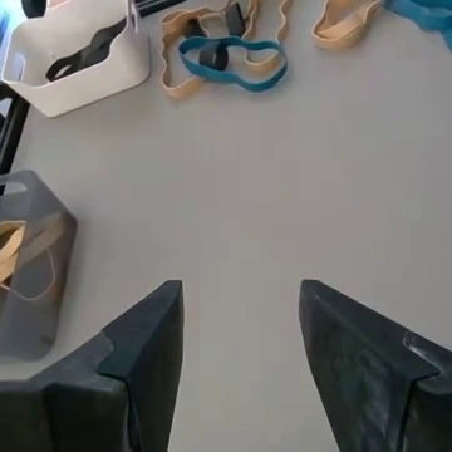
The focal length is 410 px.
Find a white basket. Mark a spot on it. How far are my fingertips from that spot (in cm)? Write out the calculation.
Where the fingertips would meet: pixel (241, 301), depth ≈ 11.0 cm
White basket: pixel (50, 37), depth ≈ 62.3 cm
Forward = object depth − fingertip depth = 62.3 − 11.0 = 51.3 cm
Right of the fingertips ≈ -24.6 cm
Down from the fingertips ≈ -31.7 cm
Total distance = √(forward² + right² + down²) = √(51.3² + (-24.6)² + (-31.7)²) = 65.1 cm
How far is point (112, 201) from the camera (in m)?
0.488
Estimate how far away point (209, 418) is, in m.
0.340
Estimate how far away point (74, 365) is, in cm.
6.3
